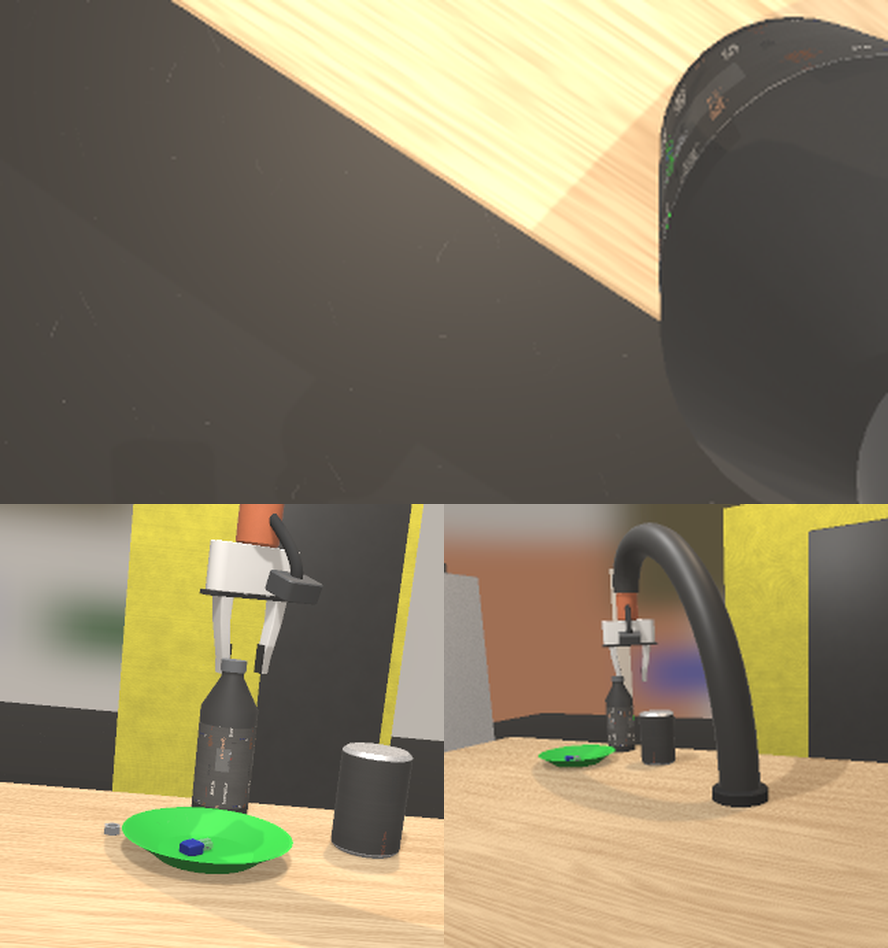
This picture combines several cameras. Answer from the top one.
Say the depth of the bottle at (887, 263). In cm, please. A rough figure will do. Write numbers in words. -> ten centimetres
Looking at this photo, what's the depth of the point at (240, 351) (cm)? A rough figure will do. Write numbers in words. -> ninety-nine centimetres
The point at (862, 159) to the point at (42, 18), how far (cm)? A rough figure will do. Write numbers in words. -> ninety-six centimetres
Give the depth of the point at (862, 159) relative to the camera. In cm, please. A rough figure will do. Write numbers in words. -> eleven centimetres
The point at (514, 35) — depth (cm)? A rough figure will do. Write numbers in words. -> twenty-five centimetres
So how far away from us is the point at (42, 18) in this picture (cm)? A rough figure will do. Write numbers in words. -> ninety-four centimetres
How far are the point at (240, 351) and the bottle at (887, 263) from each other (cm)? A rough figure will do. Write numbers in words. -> ninety-three centimetres
